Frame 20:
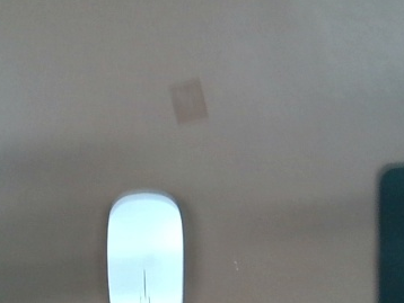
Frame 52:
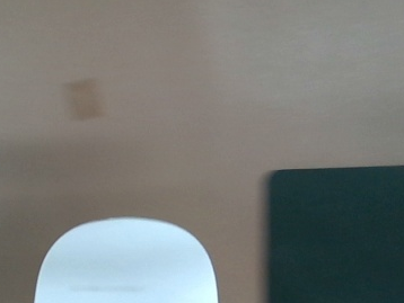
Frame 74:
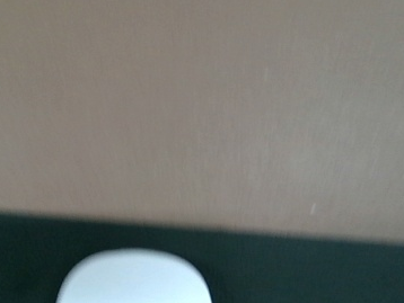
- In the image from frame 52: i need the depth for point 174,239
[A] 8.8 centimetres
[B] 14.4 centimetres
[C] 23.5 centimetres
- B
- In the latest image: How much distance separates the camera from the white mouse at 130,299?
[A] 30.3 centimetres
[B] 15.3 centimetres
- B
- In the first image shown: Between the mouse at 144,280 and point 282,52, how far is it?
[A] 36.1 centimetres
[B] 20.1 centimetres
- B
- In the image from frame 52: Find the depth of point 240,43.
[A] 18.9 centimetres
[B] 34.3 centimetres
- B
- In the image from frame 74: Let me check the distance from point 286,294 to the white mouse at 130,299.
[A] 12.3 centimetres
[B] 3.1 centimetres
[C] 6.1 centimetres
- C
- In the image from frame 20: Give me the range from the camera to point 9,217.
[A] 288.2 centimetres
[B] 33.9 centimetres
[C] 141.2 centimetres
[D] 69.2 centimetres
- B
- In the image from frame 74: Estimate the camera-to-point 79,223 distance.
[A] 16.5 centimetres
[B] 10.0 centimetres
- A
